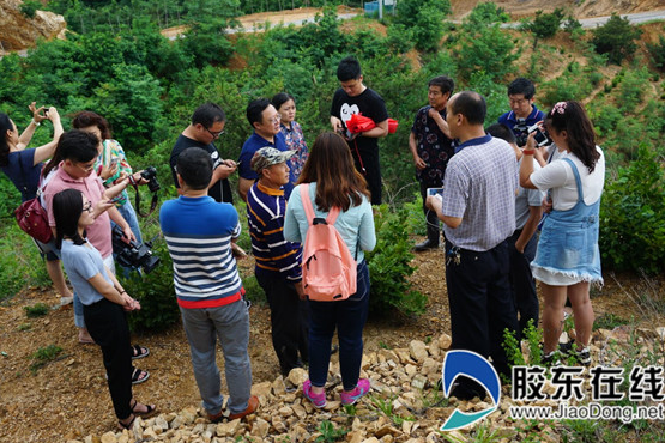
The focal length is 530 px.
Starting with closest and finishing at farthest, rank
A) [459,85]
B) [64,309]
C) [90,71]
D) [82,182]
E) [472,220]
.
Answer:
[472,220] < [82,182] < [64,309] < [90,71] < [459,85]

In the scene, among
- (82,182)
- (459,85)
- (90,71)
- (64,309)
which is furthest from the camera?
(459,85)

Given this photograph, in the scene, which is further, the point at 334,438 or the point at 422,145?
the point at 422,145

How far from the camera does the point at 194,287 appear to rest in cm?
295

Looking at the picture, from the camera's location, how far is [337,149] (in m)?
2.84

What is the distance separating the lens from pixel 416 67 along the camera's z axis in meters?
20.1

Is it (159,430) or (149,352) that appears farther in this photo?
(149,352)

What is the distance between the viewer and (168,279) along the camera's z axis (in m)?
4.14

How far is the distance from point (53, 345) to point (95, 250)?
1629 millimetres

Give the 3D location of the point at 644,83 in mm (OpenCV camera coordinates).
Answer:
(11899, -5286, 20456)

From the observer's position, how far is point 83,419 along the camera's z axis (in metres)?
3.53

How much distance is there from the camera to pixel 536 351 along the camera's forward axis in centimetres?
281

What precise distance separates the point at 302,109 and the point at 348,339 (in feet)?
35.1

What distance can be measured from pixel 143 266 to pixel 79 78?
602 inches

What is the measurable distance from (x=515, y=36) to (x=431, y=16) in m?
4.75

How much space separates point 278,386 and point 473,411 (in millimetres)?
1284

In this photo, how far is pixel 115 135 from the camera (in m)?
15.8

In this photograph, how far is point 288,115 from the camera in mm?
4460

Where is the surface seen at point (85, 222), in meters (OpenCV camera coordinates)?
(-1.39, 0.00, 2.99)

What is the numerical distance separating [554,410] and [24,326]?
4192 mm

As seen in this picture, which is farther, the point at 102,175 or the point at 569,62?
the point at 569,62

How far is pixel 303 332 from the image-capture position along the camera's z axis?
3.78 m

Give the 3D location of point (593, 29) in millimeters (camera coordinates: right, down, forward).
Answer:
(11835, -8714, 24261)
